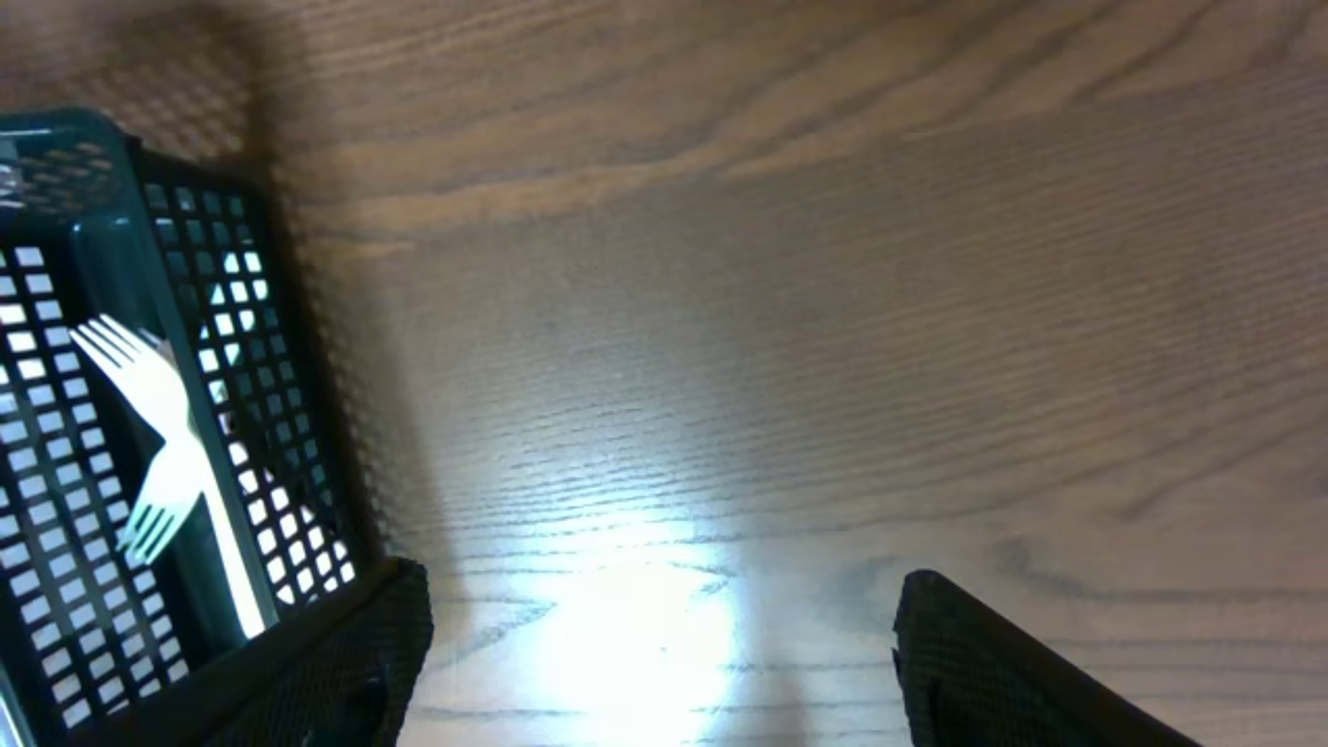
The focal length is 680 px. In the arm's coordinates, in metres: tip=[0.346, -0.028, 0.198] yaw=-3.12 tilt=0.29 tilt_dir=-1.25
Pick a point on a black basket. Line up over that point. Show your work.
Black basket: at (181, 252)
Where the gripper would land: (700, 376)
Error right in the picture ~ -0.191 m
Error up in the picture ~ 0.054 m
Picture right, in the arm's axes = (cos(yaw), sin(yaw)) = (cos(-3.12), sin(-3.12)) = (-1.000, -0.022)
Picture up, in the arm's axes = (-sin(yaw), cos(yaw)) = (0.022, -1.000)
Move = error right * picture right + error up * picture up = -0.191 * (-1.000, -0.022) + 0.054 * (0.022, -1.000) = (0.192, -0.050) m
Target = tip + move = (0.346, -0.028) + (0.192, -0.050) = (0.538, -0.078) m
Length of the move = sqrt(0.192**2 + (-0.050)**2) = 0.198 m
Lined up before the move (within 0.02 m)? 0.198 >= 0.02, so no
